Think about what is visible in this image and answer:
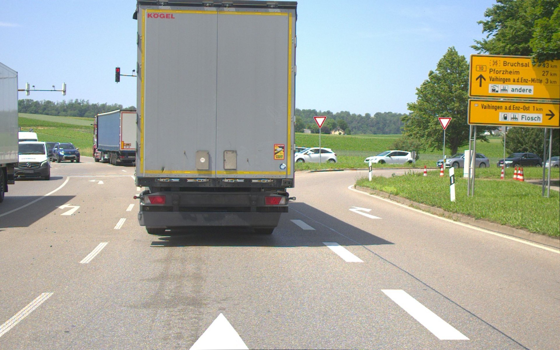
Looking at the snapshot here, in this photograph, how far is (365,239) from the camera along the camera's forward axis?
18.2 metres

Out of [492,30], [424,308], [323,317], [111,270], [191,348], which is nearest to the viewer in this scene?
[191,348]

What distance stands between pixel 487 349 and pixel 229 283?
4.33 m

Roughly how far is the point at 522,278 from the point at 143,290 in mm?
4815

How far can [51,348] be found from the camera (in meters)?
7.82

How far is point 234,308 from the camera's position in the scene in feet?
32.6

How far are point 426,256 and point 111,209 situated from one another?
40.4 ft

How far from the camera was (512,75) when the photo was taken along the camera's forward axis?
95.6 ft

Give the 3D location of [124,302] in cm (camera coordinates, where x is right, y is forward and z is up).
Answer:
(-158, 1031, -134)

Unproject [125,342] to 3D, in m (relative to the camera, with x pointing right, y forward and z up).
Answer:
(-1.25, 8.17, -1.39)

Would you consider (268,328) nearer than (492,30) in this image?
Yes

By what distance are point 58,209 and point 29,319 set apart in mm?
16855

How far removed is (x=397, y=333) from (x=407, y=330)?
270 mm

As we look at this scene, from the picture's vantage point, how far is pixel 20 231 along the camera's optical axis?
18613 millimetres

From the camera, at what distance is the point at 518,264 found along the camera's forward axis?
46.7 ft

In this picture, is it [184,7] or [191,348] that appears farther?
[184,7]

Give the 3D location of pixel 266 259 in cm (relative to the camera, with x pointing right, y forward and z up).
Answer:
(-17, 1460, -127)

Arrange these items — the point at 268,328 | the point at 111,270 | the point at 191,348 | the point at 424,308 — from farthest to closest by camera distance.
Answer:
the point at 111,270 → the point at 424,308 → the point at 268,328 → the point at 191,348

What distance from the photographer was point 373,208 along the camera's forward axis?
91.4 feet

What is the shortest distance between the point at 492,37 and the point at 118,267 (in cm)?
3842

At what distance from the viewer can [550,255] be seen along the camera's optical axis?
1554 cm

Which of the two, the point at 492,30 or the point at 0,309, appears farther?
the point at 492,30

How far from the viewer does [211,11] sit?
15537mm
